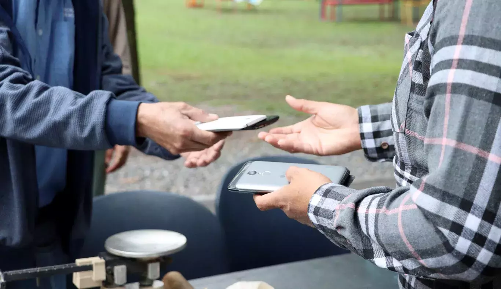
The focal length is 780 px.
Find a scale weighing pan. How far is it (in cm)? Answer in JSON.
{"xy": [145, 244], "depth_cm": 141.4}
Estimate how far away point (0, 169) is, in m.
1.484
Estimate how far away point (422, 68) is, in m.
1.156
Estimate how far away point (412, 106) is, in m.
1.182
